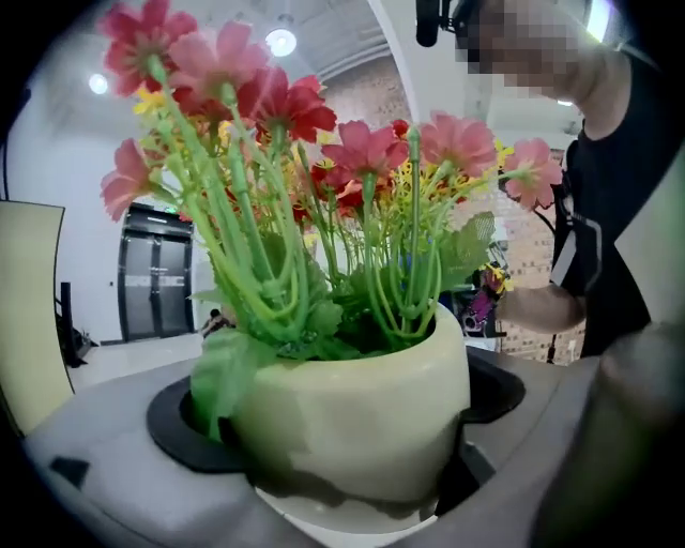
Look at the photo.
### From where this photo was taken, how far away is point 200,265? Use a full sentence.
The distance between the lens and point 200,265 is 3.13 m.

